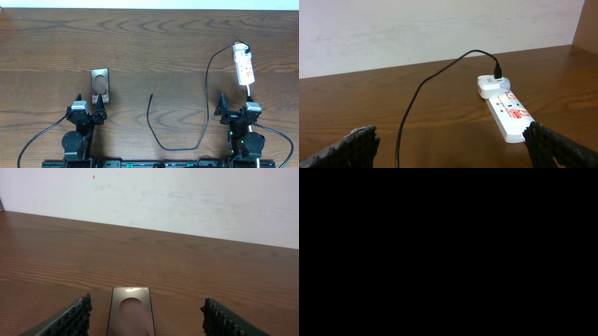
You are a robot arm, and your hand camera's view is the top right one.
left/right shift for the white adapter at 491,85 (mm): right by 100
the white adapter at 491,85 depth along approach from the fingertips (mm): 242
